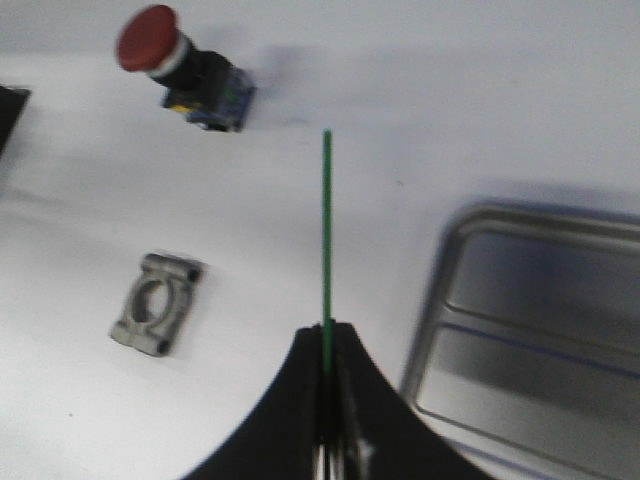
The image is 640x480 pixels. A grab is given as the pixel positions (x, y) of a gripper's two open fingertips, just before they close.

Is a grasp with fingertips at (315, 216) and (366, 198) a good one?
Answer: Yes

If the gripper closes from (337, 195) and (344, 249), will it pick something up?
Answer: No

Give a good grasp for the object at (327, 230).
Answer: [[314, 230], [367, 212]]

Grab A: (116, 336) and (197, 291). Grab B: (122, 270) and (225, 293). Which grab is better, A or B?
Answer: B

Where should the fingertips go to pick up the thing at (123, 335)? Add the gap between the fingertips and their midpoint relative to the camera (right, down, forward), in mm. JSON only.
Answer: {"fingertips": [[126, 289], [199, 320]], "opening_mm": 61, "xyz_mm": [-89, 43, 282]}

